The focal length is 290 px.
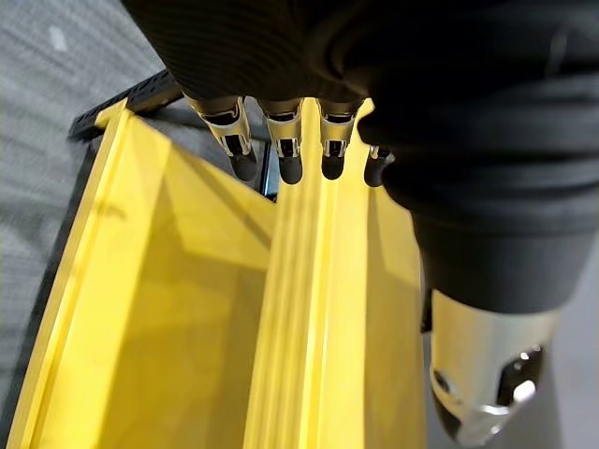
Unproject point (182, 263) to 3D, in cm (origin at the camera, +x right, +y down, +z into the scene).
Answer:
(-20.8, 3.6, 49.5)

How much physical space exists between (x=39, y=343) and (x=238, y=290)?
31.2cm

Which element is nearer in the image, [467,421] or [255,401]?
[467,421]

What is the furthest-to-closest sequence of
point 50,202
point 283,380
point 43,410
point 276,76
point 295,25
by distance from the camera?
point 50,202
point 43,410
point 283,380
point 276,76
point 295,25

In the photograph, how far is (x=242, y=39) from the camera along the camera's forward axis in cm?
7.1

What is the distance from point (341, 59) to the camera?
61mm

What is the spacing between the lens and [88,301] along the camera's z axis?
374 mm

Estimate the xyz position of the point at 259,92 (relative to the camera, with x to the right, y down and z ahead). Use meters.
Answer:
(-0.014, -0.047, 0.092)

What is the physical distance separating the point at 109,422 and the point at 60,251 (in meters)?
0.309

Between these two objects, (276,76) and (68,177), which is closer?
(276,76)

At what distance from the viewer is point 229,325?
58.0 cm

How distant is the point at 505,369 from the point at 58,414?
1.507 feet

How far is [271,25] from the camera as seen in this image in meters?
0.065

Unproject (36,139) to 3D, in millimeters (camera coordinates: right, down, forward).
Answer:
(-454, -173, 495)

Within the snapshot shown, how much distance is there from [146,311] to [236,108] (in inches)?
16.11

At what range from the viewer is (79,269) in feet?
1.208

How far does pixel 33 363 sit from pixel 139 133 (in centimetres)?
33.4

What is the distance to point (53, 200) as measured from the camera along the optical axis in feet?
1.674

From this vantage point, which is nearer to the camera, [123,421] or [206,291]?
[123,421]

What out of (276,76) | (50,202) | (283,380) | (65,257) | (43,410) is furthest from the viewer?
(50,202)

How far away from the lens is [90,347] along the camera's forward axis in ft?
1.219

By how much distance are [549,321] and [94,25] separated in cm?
83.3

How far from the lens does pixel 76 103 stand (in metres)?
0.547
